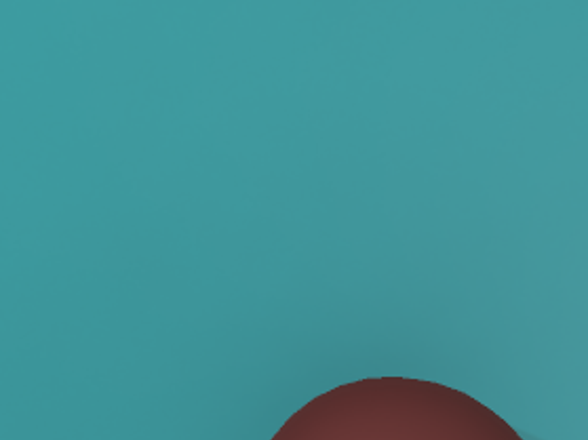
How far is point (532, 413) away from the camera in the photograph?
0.192 metres

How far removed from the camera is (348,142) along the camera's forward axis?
0.565 feet

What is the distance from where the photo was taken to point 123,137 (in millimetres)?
168

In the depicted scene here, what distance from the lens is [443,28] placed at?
0.551 feet

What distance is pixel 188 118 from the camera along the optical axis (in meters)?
0.168

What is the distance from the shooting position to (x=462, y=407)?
16.6 cm
